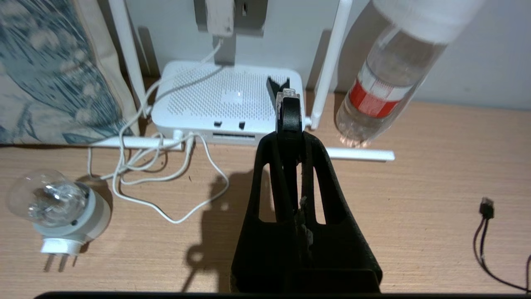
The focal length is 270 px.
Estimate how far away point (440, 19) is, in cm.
23.3
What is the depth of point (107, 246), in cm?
28.9
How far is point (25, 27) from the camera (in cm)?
22.5
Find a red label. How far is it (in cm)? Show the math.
Location: (375, 107)
Endpoints: (350, 91), (390, 111)
Size in pixels = √((390 − 350)² + (111 − 91)²) = 45 px
Real size ≈ 5.4 cm
Distance from the camera = focal length × real size ÷ size in pixels = 270 × 5.4 ÷ 45 = 32.4 cm
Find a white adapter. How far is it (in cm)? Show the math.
Location: (224, 30)
Endpoints: (206, 18), (234, 18)
Size in pixels = 234 − 206 = 28 px
Real size ≈ 2.9 cm
Distance from the camera = focal length × real size ÷ size in pixels = 270 × 2.9 ÷ 28 = 28.0 cm
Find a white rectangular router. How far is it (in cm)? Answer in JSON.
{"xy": [214, 103], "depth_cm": 36.0}
